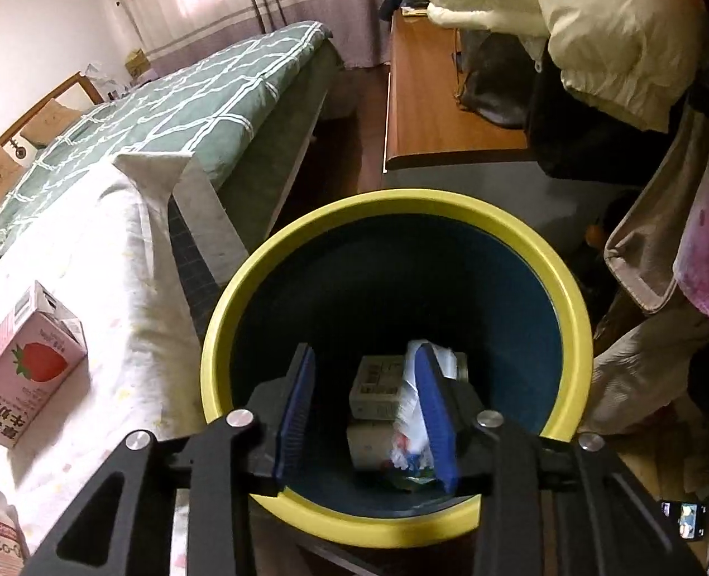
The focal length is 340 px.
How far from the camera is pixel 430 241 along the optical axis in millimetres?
260

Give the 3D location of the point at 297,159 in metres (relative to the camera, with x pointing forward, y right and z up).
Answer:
(1.223, -0.219, 0.483)

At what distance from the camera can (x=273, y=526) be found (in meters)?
0.16

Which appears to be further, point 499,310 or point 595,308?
point 595,308

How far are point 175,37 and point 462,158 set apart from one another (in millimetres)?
3171

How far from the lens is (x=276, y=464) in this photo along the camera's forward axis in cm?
6.8

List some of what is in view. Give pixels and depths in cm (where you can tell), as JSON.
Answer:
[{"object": "wrapper", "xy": [412, 417]}, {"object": "bin", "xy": [389, 524], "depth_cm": 12.8}]

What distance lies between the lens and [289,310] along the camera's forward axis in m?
0.27

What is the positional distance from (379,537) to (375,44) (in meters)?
2.82

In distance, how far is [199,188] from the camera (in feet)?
1.38

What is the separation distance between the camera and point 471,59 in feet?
1.49

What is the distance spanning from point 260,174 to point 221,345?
2.826ft

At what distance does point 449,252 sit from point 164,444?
233 millimetres

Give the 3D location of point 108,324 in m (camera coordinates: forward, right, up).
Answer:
(0.176, -0.156, -0.025)

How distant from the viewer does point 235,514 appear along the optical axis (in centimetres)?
5.1

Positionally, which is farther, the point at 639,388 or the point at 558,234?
the point at 558,234

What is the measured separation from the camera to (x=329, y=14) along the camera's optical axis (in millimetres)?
1993

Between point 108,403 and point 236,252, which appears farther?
point 236,252
